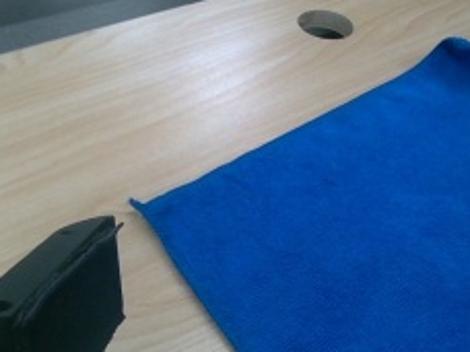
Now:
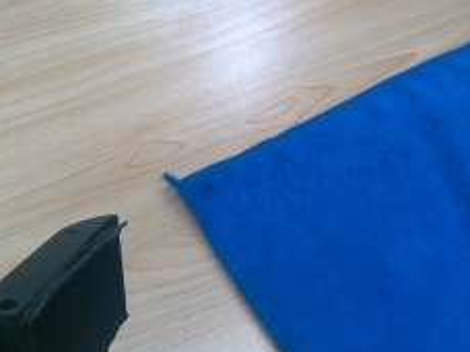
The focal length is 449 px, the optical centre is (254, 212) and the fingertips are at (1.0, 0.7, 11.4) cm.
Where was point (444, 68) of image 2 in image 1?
[381, 98]
